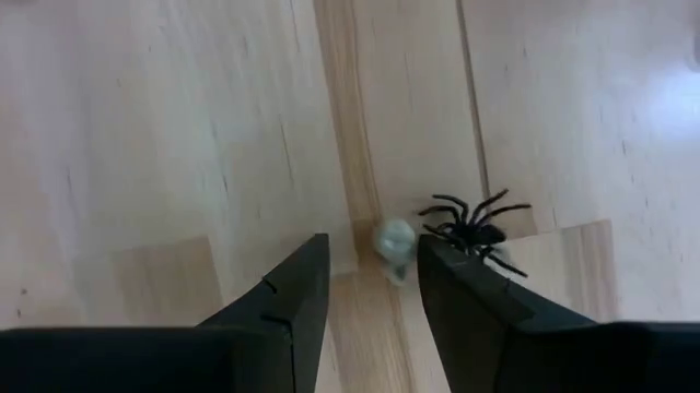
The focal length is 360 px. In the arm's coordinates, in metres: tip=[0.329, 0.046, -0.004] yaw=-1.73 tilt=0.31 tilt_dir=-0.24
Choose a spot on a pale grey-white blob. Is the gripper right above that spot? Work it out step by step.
Pale grey-white blob: at (394, 242)
Where the gripper would land: (380, 251)
Offset right in the image ≈ 0.005 m
Offset up in the image ≈ 0.003 m
Image right, in the arm's axes = (cos(yaw), sin(yaw)) = (cos(-1.73), sin(-1.73)) = (-0.159, -0.987)
Image up, in the arm's axes = (-sin(yaw), cos(yaw)) = (0.987, -0.159)
Move = offset right * image right + offset up * image up = 0.005 * (-0.159, -0.987) + 0.003 * (0.987, -0.159) = (0.002, -0.005) m
Goal = tip + move = (0.329, 0.046) + (0.002, -0.005) = (0.331, 0.041) m
Length of the move = sqrt(0.002^2 + (-0.005)^2) = 0.005 m
Lined up (within 0.02 m)? 0.005 < 0.02, so yes
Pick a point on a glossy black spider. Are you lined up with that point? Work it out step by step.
Glossy black spider: at (473, 231)
Where the gripper would land: (380, 251)
Offset right in the image ≈ 0.030 m
Offset up in the image ≈ 0.006 m
Image right, in the arm's axes = (cos(yaw), sin(yaw)) = (cos(-1.73), sin(-1.73)) = (-0.159, -0.987)
Image up, in the arm's axes = (-sin(yaw), cos(yaw)) = (0.987, -0.159)
Move = offset right * image right + offset up * image up = 0.030 * (-0.159, -0.987) + 0.006 * (0.987, -0.159) = (0.001, -0.031) m
Goal = tip + move = (0.329, 0.046) + (0.001, -0.031) = (0.330, 0.015) m
Length of the move = sqrt(0.001^2 + (-0.031)^2) = 0.031 m
Lined up (within 0.02 m)? 0.031 >= 0.02, so no
